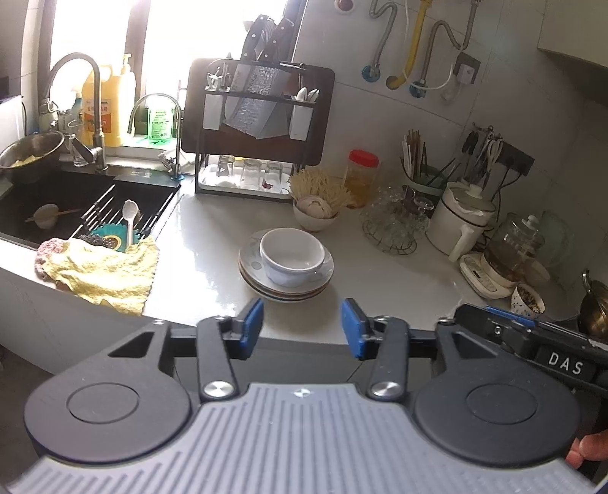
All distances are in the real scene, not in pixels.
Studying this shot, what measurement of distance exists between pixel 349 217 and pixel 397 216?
0.575 ft

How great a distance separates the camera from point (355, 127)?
0.831 metres

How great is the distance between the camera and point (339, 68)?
722 mm

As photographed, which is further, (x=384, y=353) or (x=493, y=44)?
(x=493, y=44)

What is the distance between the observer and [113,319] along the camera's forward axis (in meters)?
0.422

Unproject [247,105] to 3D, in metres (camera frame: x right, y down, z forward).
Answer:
(-0.138, -0.330, 0.637)

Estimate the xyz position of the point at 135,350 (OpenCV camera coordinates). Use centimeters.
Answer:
(-5.5, 3.6, 7.7)

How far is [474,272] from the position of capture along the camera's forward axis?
2.293 feet

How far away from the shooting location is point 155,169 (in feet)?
2.700

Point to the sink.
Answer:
[57,198]

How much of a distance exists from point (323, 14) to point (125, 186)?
773mm

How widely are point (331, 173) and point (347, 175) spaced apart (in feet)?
0.257

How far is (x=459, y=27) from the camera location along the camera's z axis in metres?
0.593

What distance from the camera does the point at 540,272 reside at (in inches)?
30.94

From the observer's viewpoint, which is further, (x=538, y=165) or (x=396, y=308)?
(x=538, y=165)

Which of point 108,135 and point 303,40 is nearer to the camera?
point 303,40

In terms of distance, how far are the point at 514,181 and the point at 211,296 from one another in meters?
1.187

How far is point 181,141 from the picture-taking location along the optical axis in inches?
30.18
